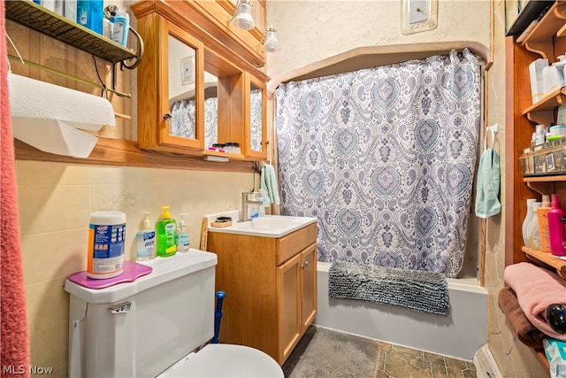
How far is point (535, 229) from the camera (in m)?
1.13
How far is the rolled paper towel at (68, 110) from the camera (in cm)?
75.4
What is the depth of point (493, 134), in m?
1.55
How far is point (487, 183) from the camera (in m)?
1.50
